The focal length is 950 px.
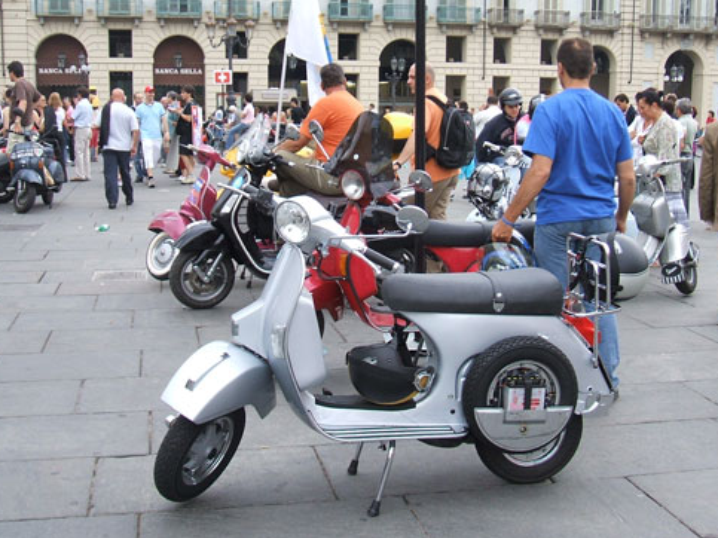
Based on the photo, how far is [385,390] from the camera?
151 inches

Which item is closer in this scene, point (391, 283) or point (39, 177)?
point (391, 283)

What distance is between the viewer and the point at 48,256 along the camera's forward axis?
9648 mm

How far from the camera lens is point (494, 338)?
12.2 ft

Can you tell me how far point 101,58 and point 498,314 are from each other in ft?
142

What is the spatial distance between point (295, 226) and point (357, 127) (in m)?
2.65

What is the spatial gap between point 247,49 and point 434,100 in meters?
38.2

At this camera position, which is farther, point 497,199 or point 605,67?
point 605,67

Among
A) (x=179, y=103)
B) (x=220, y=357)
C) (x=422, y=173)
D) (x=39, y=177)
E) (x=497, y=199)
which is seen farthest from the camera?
(x=179, y=103)

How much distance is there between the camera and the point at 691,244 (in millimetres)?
8114

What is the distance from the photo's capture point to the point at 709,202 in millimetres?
6817

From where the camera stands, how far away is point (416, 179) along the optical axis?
4399mm

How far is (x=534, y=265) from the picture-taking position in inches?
212

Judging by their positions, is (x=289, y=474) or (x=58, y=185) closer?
(x=289, y=474)

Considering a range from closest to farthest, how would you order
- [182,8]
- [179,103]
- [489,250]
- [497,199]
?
[489,250]
[497,199]
[179,103]
[182,8]

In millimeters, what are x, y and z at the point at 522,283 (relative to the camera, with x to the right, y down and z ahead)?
(647, 56, 3773)

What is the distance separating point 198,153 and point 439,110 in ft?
6.65

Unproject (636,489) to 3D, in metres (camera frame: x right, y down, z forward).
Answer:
(1.13, 0.90, 3.87)

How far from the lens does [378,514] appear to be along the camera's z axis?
3.61m

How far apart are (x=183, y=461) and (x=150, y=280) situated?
503 centimetres

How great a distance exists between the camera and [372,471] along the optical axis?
405 centimetres

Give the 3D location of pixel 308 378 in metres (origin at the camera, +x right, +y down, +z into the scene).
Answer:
(-0.19, 0.41, 3.60)

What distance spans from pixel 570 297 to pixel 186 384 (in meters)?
1.72
